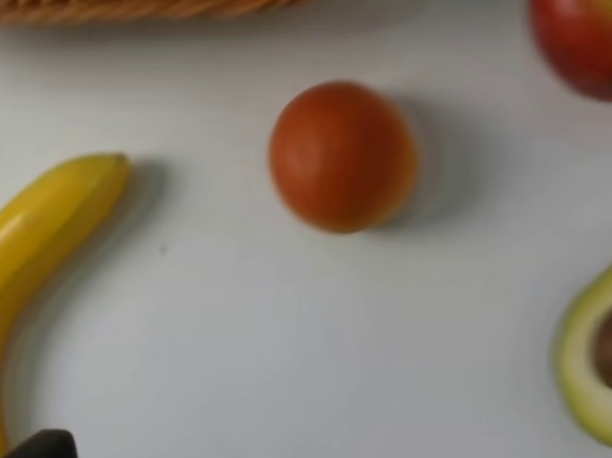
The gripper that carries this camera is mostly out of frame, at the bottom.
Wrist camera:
what's the forward distance to the banana from the fingertips along the gripper's axis

about 22.3 cm

Horizontal alignment with the banana requires moving which way, left or right?

left

